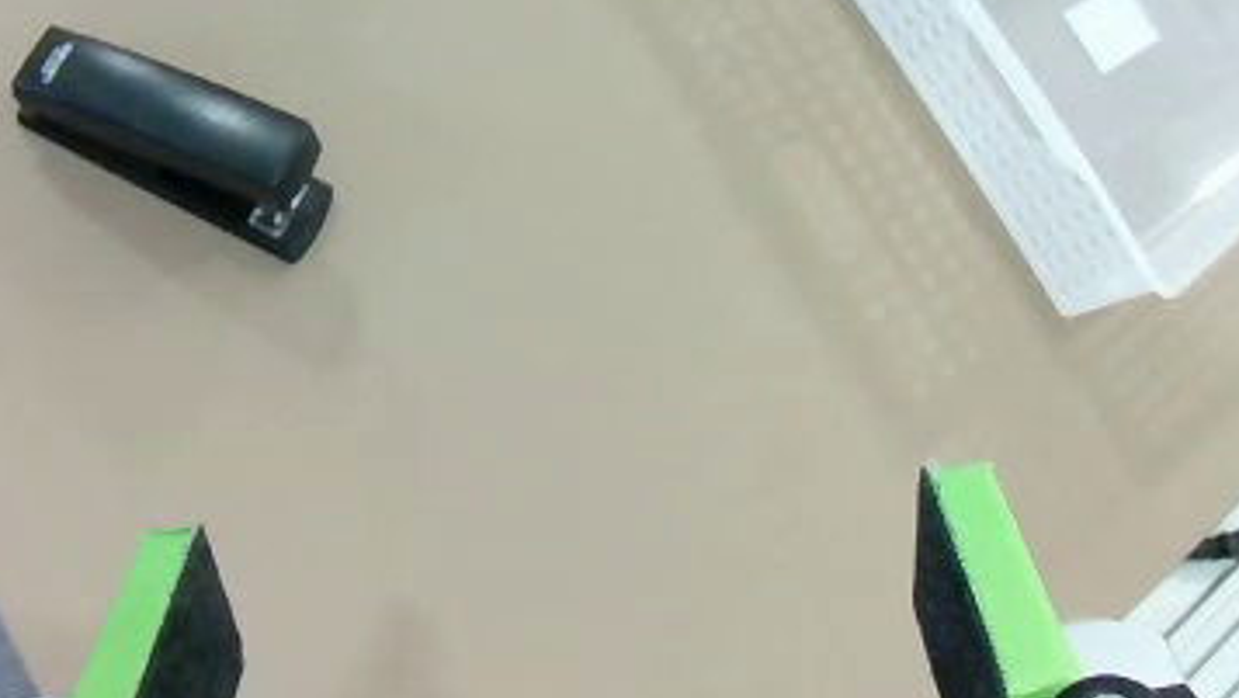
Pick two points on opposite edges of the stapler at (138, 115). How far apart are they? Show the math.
Real size ≈ 12.0 cm
Edge pixels: (26, 62), (327, 206)
Size in the image = sqrt((327 - 26)^2 + (206 - 62)^2) = 334 px
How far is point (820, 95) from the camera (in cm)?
52.0
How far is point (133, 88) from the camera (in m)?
0.413
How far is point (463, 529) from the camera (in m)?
0.431
